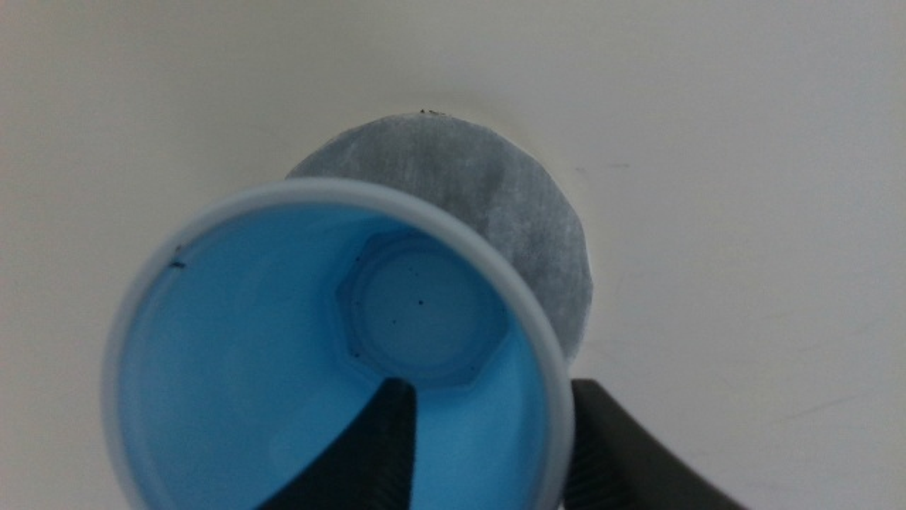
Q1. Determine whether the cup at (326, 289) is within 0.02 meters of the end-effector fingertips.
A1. No.

